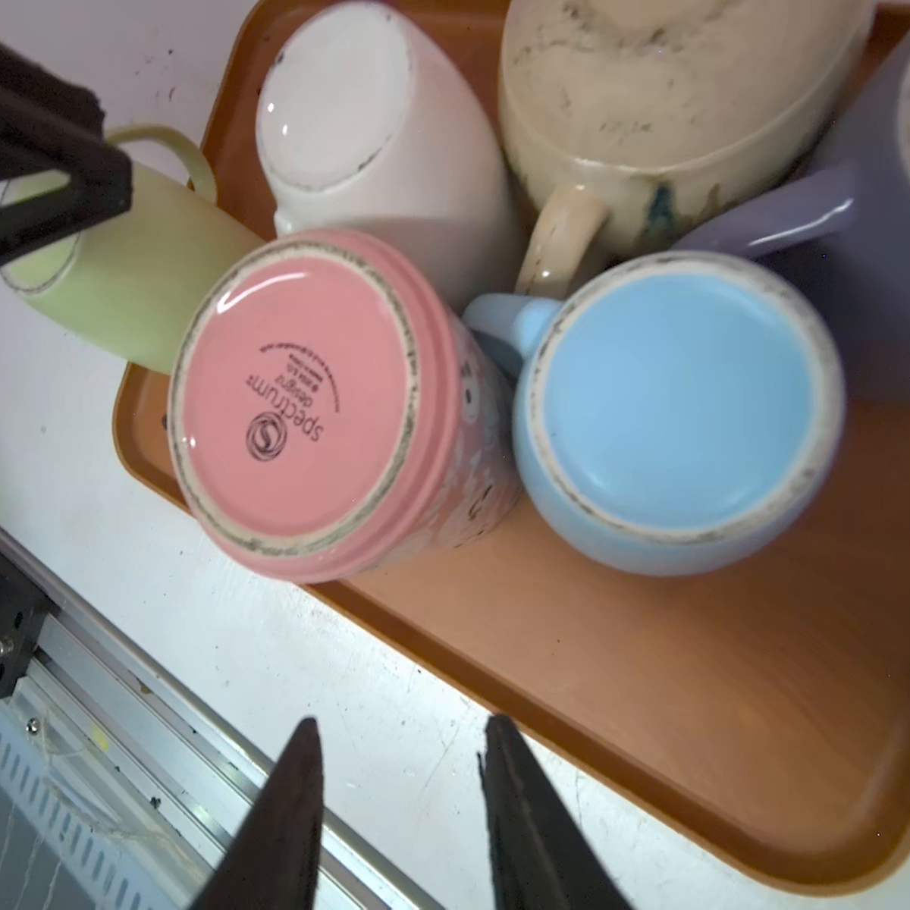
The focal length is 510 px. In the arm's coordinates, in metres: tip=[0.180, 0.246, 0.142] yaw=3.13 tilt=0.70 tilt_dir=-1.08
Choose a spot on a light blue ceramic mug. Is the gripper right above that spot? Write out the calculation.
Light blue ceramic mug: pixel (681, 410)
Spot straight below the gripper: (518, 624)
Error right in the picture ≈ 0.053 m
Error up in the picture ≈ 0.062 m
Picture right, in the arm's axes = (cos(yaw), sin(yaw)) = (cos(3.13), sin(3.13)) = (-1.000, 0.012)
Picture up, in the arm's axes = (-sin(yaw), cos(yaw)) = (-0.012, -1.000)
Move = error right × picture right + error up × picture up = 0.053 × (-1.000, 0.012) + 0.062 × (-0.012, -1.000) = (-0.054, -0.061) m
New position = tip + move = (0.180, 0.246) + (-0.054, -0.061) = (0.126, 0.185) m
Distance to move = √((-0.054)² + (-0.061)²) = 0.081 m
Lined up (within 0.02 m)? 0.081 ≥ 0.02, so no
